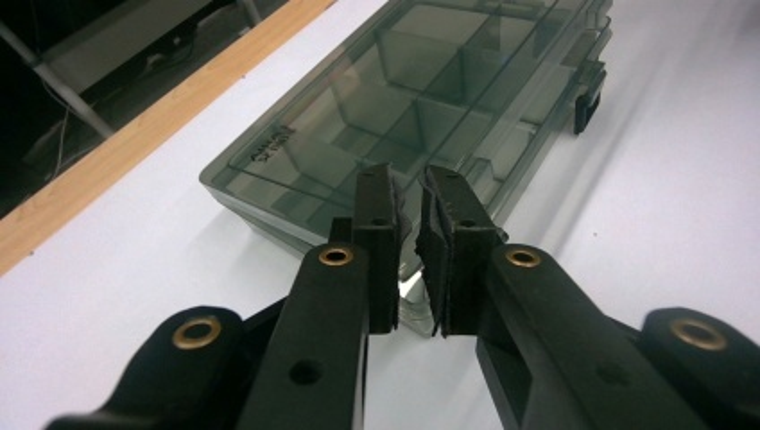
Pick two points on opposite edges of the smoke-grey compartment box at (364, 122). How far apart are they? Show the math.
Actual size ≈ 19.9 cm
Endpoints: (228, 147), (601, 81)
Size in the image = √((601 - 228)² + (147 - 81)²) = 379 px
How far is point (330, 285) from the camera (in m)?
0.069
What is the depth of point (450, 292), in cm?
8.7
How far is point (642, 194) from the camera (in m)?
0.192
